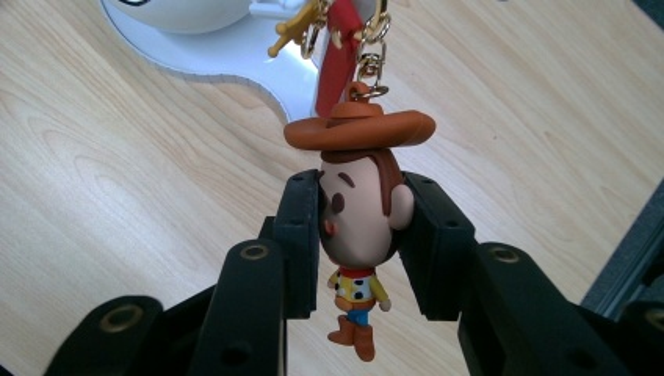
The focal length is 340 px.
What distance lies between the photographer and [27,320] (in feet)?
0.794

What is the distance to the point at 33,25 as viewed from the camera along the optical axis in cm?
26.0

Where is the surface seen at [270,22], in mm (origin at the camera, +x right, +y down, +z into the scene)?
(-49, -134, 273)

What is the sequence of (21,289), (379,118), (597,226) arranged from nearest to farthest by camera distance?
(379,118)
(21,289)
(597,226)

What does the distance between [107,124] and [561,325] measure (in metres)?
0.303

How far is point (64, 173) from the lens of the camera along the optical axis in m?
0.254

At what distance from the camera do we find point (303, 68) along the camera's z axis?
273 millimetres

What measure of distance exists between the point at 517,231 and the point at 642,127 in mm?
171

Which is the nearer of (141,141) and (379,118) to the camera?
(379,118)

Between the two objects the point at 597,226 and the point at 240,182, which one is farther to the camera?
the point at 597,226

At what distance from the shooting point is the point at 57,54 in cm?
26.1

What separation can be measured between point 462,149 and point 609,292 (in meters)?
1.292

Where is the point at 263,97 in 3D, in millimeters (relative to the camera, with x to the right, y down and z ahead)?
(-55, -75, 280)

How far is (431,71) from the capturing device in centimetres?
30.2

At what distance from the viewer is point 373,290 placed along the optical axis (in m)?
0.098

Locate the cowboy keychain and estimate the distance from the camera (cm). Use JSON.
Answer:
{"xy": [359, 227], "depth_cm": 9.1}

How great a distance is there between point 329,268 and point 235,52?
187mm

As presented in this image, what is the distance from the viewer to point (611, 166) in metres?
0.321
